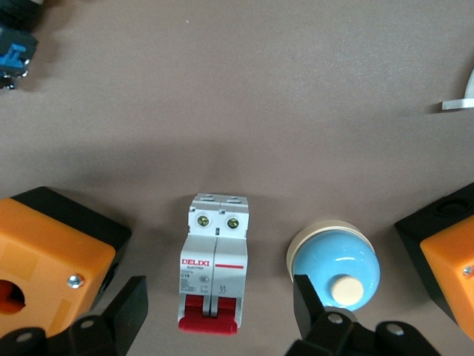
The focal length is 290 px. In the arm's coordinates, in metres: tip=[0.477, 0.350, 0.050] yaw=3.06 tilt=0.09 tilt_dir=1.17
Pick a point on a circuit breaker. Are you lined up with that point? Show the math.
Circuit breaker: at (215, 263)
Where the gripper would land: (219, 283)
Gap right in the picture ≈ -0.001 m
Gap up in the picture ≈ 0.018 m
Picture right, in the arm's axes = (cos(yaw), sin(yaw)) = (cos(3.06), sin(3.06)) = (-0.997, 0.082)
Picture up, in the arm's axes = (-sin(yaw), cos(yaw)) = (-0.082, -0.997)
Move = gap right * picture right + gap up * picture up = -0.001 * (-0.997, 0.082) + 0.018 * (-0.082, -0.997) = (0.000, -0.018) m
New position = tip + move = (0.477, 0.350) + (0.000, -0.018) = (0.477, 0.332) m
Distance to move = sqrt(0.000^2 + (-0.018)^2) = 0.018 m
Lined up (within 0.02 m)? 0.018 < 0.02, so yes
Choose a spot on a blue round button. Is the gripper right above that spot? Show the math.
Blue round button: at (332, 267)
Where the gripper would land: (219, 283)
Gap right in the picture ≈ 0.070 m
Gap up in the picture ≈ -0.001 m
Picture right, in the arm's axes = (cos(yaw), sin(yaw)) = (cos(3.06), sin(3.06)) = (-0.997, 0.082)
Picture up, in the arm's axes = (-sin(yaw), cos(yaw)) = (-0.082, -0.997)
Move = gap right * picture right + gap up * picture up = 0.070 * (-0.997, 0.082) + (-0.001) * (-0.082, -0.997) = (-0.070, 0.007) m
New position = tip + move = (0.477, 0.350) + (-0.070, 0.007) = (0.407, 0.357) m
Distance to move = sqrt((-0.070)^2 + 0.007^2) = 0.070 m
Lined up (within 0.02 m)? 0.070 >= 0.02, so no
